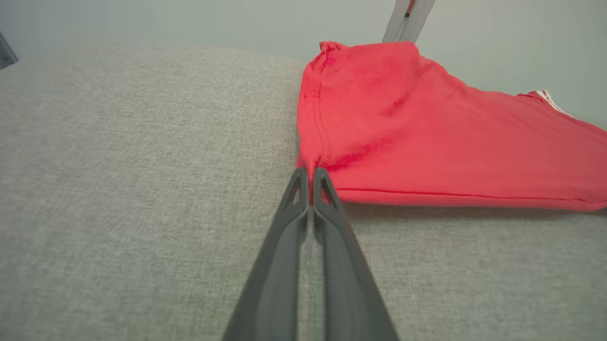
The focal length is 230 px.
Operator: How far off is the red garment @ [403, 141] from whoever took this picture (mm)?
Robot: 175
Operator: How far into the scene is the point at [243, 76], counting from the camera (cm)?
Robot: 22.9
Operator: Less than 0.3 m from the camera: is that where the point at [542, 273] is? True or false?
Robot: True
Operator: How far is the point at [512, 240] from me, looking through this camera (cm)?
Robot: 13.8
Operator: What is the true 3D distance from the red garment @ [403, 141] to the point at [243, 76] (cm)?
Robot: 16.2
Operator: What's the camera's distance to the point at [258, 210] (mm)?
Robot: 128
